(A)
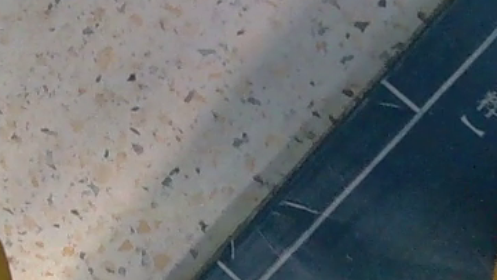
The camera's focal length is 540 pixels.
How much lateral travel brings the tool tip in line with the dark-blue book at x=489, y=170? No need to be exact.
4 centimetres right
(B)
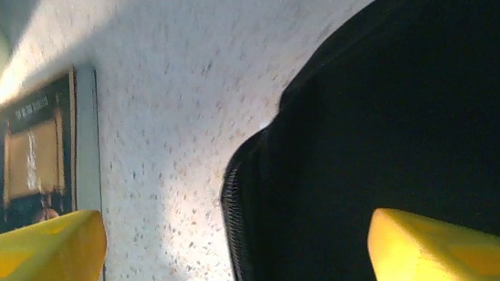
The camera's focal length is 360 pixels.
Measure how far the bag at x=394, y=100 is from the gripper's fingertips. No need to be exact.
10 centimetres
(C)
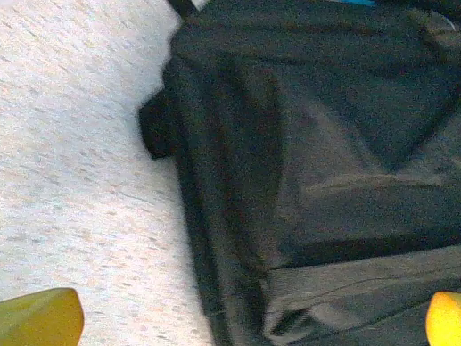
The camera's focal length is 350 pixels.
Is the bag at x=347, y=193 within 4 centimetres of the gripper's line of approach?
no
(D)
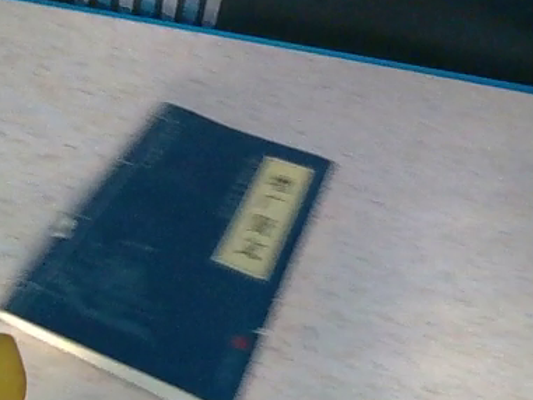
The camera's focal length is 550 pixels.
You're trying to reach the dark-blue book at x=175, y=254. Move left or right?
left
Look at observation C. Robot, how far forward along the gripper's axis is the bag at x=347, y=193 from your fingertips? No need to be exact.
13 centimetres
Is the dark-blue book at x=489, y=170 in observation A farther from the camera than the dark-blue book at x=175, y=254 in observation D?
no
